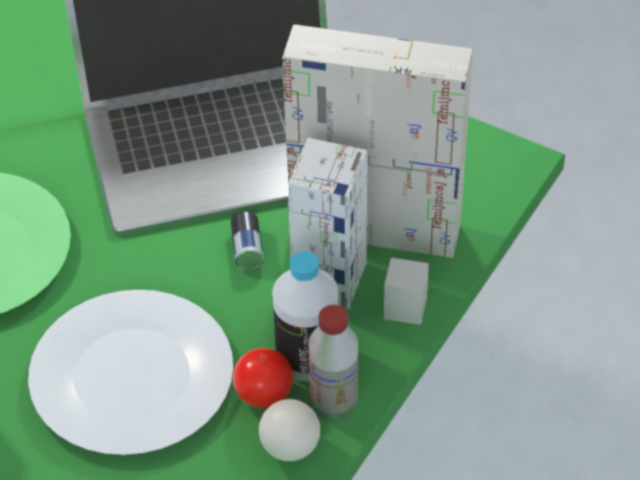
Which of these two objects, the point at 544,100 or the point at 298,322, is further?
the point at 544,100

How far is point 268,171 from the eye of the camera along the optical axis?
6.878 ft

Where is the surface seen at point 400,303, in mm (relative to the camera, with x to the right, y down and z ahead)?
(90, 71, 1933)

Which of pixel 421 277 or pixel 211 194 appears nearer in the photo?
pixel 421 277

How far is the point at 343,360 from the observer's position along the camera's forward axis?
5.876 ft

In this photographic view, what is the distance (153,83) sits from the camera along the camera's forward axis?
2.172 metres

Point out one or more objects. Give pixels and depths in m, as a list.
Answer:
- block (405, 291): 1.916 m
- box (388, 121): 1.871 m

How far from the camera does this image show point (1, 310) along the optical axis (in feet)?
6.411

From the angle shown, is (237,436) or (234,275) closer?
(237,436)

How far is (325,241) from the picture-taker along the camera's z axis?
1893 millimetres

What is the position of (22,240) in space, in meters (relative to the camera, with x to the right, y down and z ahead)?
(-0.350, 0.001, 2.040)

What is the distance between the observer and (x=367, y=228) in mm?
2010

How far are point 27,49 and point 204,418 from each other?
2.137 feet

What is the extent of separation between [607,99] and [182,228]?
5.041 ft

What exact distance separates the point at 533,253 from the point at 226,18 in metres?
1.145

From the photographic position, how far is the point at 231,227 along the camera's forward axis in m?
2.027

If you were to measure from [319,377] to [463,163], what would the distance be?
1.026 feet

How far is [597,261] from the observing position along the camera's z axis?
311.3 cm
